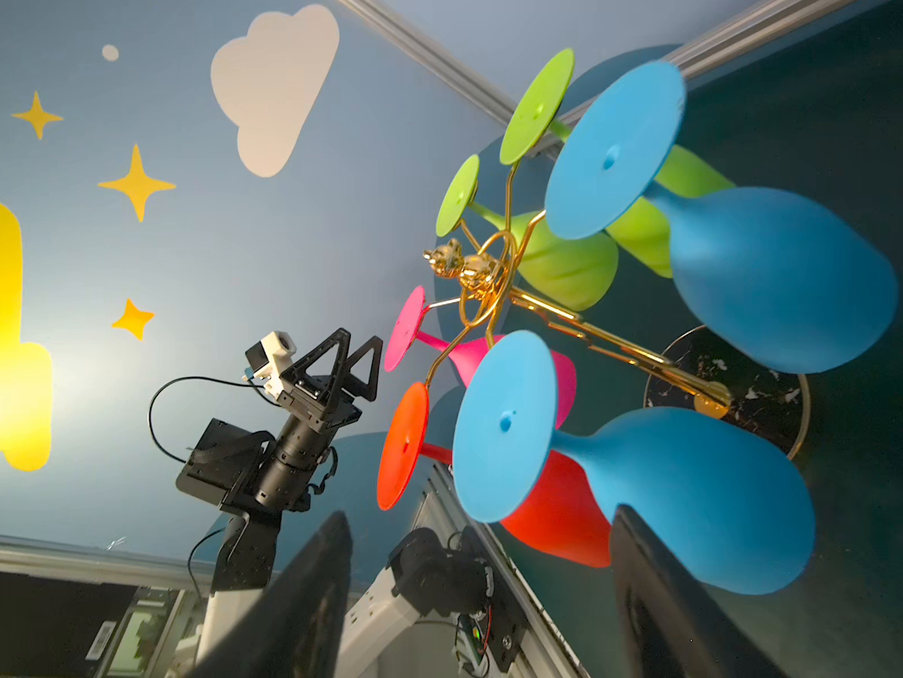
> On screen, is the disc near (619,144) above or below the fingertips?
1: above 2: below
1: above
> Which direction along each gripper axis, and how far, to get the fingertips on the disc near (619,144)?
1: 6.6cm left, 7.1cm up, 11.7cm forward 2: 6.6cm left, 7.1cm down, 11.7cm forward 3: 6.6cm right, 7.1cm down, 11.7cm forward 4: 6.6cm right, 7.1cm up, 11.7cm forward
4: 6.6cm right, 7.1cm up, 11.7cm forward
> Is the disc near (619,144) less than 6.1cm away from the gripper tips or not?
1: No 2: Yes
1: No
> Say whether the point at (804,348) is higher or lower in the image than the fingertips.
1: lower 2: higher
2: higher
